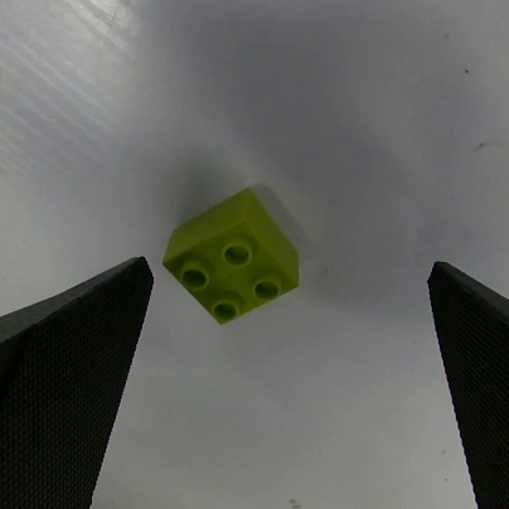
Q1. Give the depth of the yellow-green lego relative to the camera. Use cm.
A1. 15.0

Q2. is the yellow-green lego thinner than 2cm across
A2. No.

